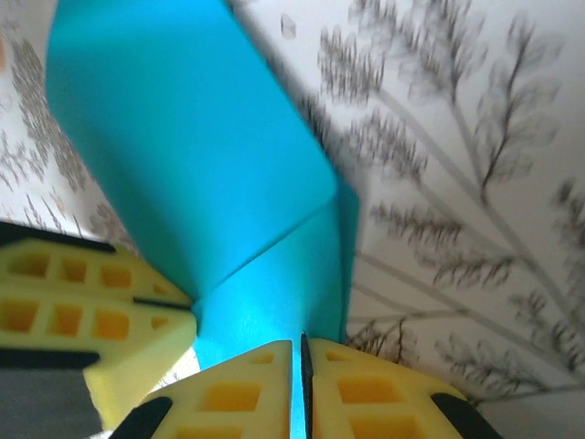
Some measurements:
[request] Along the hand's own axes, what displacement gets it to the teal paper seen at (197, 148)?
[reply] 2.9 centimetres left; 4.7 centimetres up; 3.2 centimetres forward
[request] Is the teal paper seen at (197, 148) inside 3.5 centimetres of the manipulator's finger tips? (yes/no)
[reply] no
